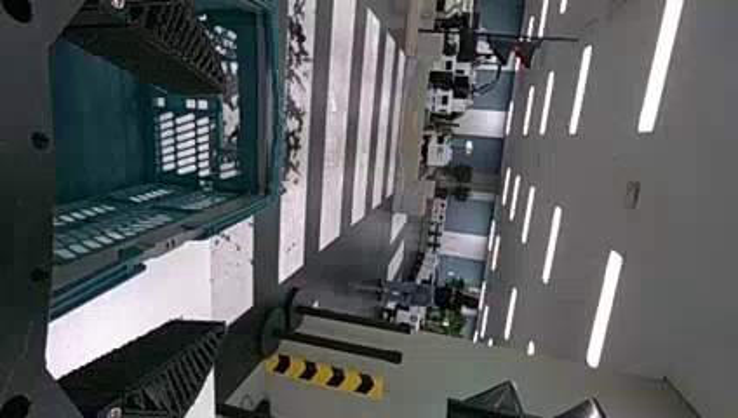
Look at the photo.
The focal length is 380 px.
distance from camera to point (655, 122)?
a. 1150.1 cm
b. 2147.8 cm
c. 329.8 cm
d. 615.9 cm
c.
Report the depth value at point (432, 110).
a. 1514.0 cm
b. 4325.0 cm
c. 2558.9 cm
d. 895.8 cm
d.
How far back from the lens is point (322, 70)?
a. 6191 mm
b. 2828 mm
b.
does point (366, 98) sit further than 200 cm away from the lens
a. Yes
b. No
a.
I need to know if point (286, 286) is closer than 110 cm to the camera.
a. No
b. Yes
a.
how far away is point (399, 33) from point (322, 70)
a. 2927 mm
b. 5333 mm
a.
